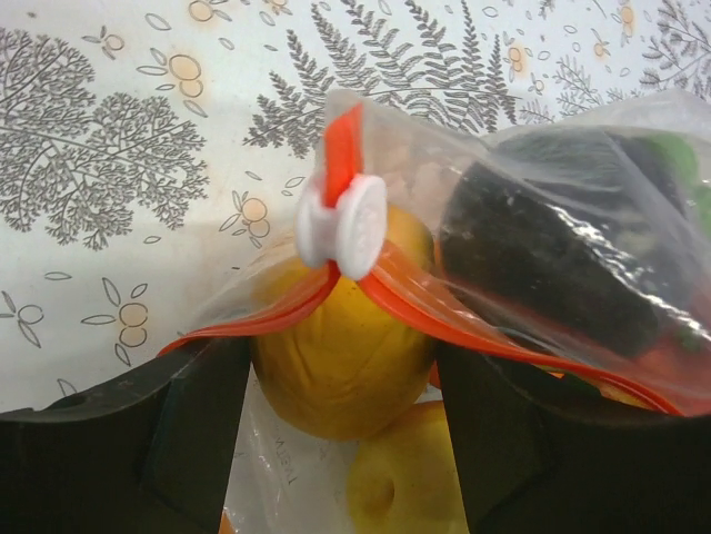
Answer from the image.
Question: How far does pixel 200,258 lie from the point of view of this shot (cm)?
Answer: It's roughly 17.0 cm from the lens.

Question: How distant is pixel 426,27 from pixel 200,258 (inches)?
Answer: approx 6.3 in

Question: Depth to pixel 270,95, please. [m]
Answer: 0.181 m, roughly.

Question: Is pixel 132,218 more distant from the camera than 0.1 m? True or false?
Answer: True.

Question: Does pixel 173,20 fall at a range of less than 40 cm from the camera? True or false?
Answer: True.

